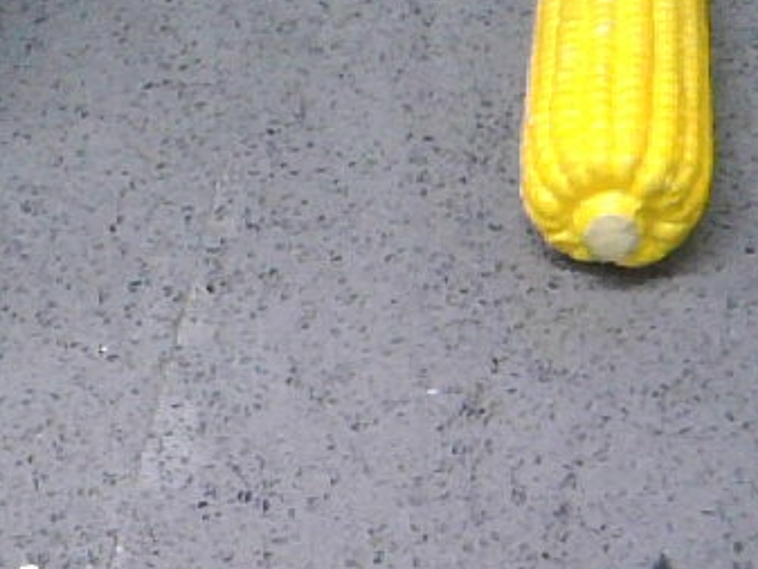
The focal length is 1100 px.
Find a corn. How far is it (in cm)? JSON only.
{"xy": [619, 91], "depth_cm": 28.2}
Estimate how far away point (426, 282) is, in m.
0.314
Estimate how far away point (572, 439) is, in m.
0.286
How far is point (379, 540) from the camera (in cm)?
27.5
